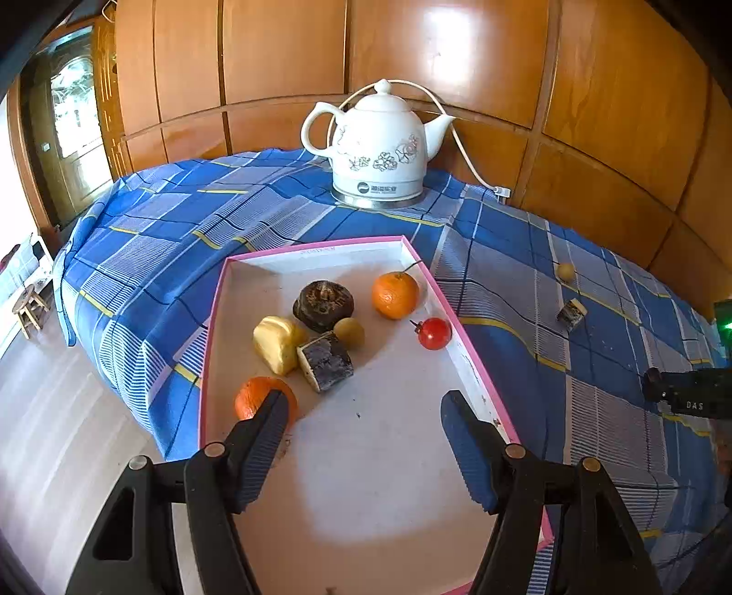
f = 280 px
Question: Which sits further from the lens, the white floral kettle located at (379, 146) or the pink-rimmed white tray located at (462, 361)?
Answer: The white floral kettle

Question: How far away from the viewer does the yellow fruit located at (278, 343) sit (centimeters)?
Answer: 19 centimetres

Question: depth from camera for the dark brown fruit located at (324, 304)
(in centimeters)
Answer: 22 centimetres

Question: Depth of the small green-yellow fruit located at (348, 332) from the viewer (centimeters)?
Answer: 21 centimetres

Question: Estimate the real-world distance between the red tomato located at (434, 333) and the yellow fruit located at (278, 343). (in centimeters)
Answer: 12 centimetres

Question: whats closer to the camera point (264, 289) or point (241, 338)
Answer: Point (241, 338)

